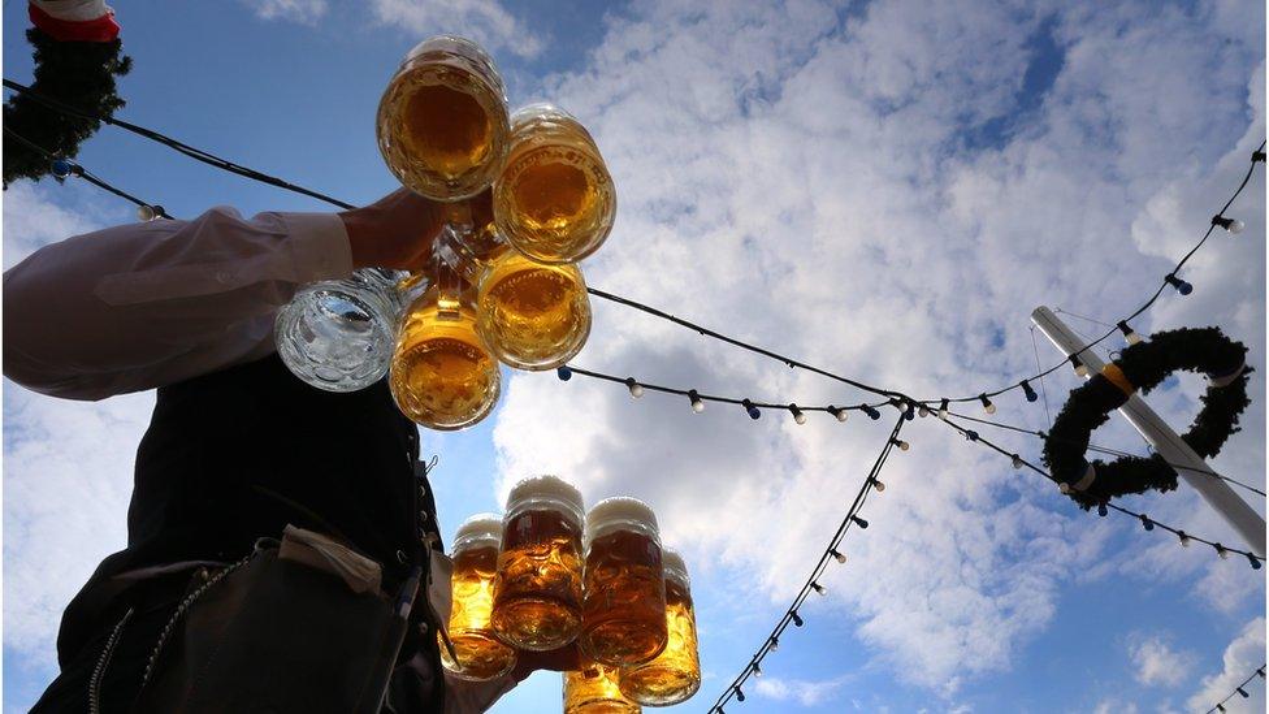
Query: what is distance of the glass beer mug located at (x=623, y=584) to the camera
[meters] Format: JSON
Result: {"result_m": 1.23}
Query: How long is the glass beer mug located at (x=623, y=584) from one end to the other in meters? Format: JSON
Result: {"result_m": 0.20}
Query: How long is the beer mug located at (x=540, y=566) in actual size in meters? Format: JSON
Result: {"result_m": 0.21}
